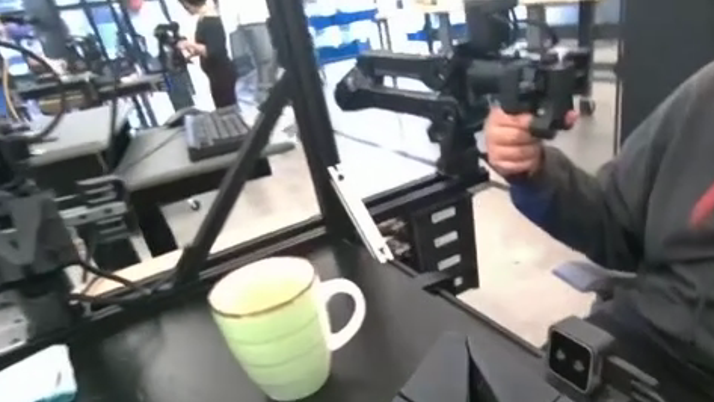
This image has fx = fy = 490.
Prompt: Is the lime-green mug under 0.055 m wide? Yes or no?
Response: No.

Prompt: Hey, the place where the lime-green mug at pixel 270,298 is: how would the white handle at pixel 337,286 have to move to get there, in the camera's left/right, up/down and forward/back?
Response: Left: 0.049 m; down: 0.009 m; back: 0.027 m.

